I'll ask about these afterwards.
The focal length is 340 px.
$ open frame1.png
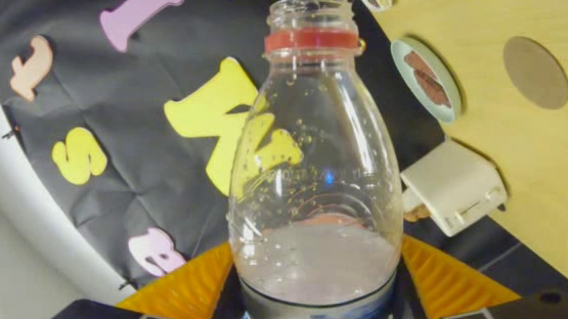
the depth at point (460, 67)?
about 47.0 centimetres
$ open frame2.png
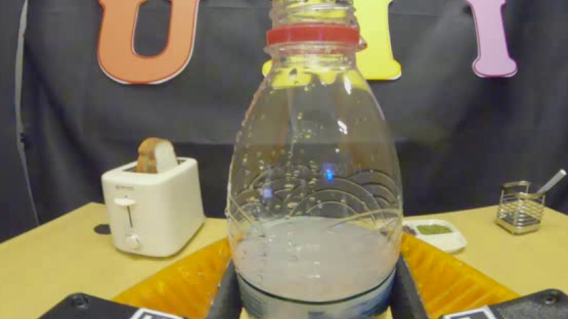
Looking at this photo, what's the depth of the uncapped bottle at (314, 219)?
about 9.1 centimetres
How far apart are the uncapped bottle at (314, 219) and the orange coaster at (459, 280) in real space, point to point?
about 5.7 centimetres
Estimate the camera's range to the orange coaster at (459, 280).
about 9.5 centimetres
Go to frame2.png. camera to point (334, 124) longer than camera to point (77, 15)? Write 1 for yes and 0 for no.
0
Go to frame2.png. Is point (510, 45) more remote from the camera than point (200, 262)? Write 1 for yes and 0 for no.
1
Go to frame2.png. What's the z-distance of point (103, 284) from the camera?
about 41.0 centimetres
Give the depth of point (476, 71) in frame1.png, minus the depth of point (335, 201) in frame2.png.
32.7 centimetres
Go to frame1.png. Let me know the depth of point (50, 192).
about 117.0 centimetres
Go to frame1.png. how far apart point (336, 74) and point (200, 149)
about 88.9 centimetres
